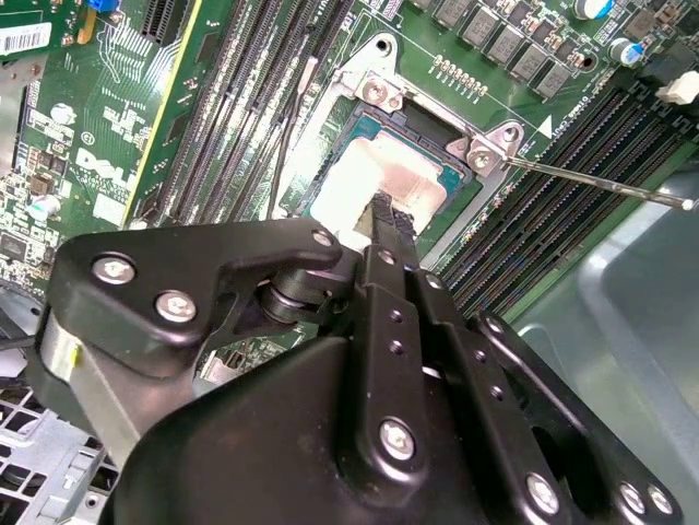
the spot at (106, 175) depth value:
17.9 cm.
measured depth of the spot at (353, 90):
15.3 cm.
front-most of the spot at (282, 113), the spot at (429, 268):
The spot at (282, 113).
